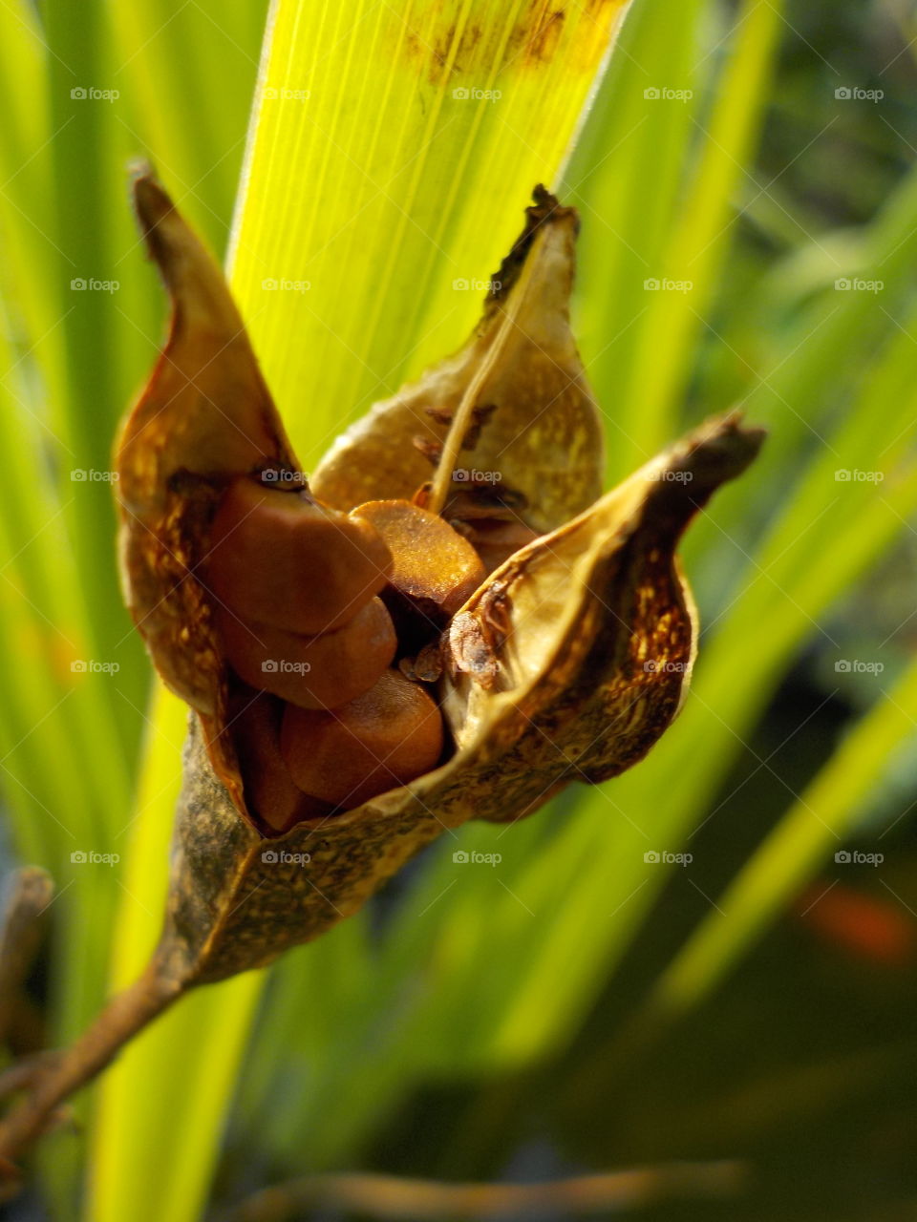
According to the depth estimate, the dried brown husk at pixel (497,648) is 8.1 centimeters from the camera.
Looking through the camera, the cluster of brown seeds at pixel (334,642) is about 7.9 centimeters away.
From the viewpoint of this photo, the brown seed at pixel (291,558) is 7.7 centimeters away.
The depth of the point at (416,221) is 10.0 centimeters.
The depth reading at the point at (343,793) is 8.1 centimeters.
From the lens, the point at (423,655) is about 8.6 centimeters away.
